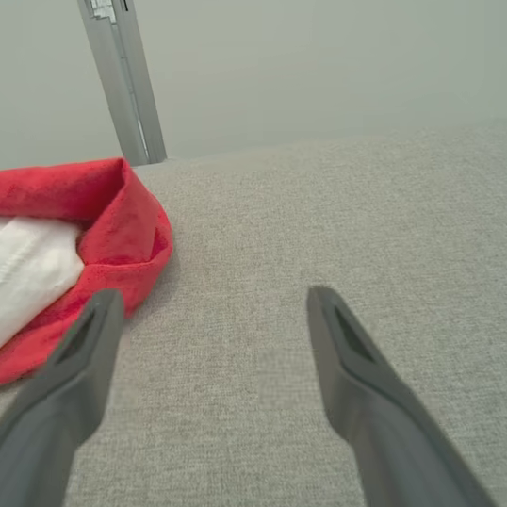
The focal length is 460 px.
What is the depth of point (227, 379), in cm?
21.4
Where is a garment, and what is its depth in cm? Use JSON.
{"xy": [20, 196], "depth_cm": 21.7}
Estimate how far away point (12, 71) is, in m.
0.67
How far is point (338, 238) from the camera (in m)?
0.28
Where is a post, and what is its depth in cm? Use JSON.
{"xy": [112, 40], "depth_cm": 64.2}
